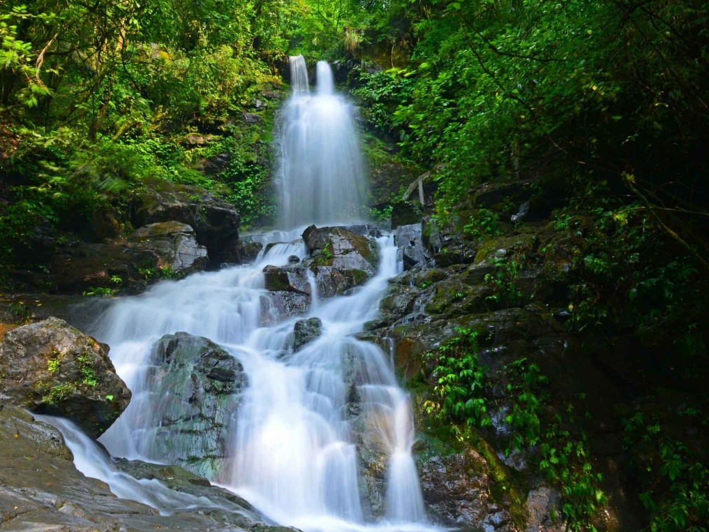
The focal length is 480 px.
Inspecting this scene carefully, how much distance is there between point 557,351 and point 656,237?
5.77 feet

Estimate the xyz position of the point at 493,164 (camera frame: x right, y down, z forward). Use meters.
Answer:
(1.86, -1.38, 6.62)

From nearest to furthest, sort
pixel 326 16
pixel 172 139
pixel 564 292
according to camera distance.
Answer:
pixel 564 292
pixel 172 139
pixel 326 16

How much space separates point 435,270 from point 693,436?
15.7 ft

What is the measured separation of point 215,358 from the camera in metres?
7.46

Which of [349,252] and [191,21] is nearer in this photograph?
[191,21]

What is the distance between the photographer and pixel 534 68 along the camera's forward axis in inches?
215

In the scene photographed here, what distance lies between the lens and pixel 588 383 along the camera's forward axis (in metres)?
6.13

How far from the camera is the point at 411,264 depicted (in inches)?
452

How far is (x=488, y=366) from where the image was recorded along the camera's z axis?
6251 mm

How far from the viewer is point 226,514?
4.52 metres

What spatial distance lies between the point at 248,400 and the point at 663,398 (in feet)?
17.4

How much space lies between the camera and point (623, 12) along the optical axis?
13.7 ft

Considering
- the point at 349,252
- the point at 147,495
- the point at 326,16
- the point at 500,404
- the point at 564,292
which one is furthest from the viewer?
the point at 326,16

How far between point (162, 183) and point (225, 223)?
2.27m

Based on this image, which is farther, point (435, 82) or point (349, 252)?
point (349, 252)

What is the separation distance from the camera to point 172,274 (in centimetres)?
1098

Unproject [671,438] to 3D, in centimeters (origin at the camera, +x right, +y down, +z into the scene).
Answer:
(347, 190, 552)

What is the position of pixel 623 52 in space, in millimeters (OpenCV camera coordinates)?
(2381, -1901, 4418)

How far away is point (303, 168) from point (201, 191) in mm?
5580

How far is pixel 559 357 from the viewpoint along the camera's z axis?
6.25 m

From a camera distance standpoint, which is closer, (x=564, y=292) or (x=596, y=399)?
(x=596, y=399)

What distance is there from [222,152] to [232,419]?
13.0m
